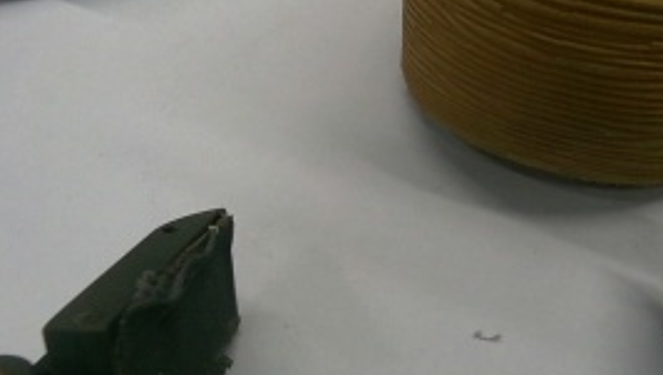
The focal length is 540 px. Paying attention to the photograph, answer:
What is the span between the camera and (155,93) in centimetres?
15.0

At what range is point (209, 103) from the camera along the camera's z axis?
146mm

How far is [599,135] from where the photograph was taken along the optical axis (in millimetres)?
95

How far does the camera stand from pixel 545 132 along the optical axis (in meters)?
0.099

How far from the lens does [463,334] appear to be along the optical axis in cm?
9.7

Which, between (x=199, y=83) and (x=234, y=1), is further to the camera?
(x=234, y=1)

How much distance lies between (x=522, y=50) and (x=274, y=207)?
0.061 m

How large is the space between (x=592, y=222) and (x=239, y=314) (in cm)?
7.4

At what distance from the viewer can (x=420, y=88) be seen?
4.67 inches

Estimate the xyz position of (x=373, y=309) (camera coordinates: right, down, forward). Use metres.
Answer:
(0.008, 0.023, 0.102)

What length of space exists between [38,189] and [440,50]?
9.6 centimetres

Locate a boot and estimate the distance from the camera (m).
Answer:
[612, 48], 0.084 m

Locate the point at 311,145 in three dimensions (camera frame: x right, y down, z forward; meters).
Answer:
(-0.004, -0.010, 0.132)

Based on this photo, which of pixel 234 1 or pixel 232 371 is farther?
pixel 234 1

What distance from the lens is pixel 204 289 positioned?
0.079 meters

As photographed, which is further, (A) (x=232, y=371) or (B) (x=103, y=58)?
(B) (x=103, y=58)

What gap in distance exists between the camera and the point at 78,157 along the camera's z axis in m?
0.138

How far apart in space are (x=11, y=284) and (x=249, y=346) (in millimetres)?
52
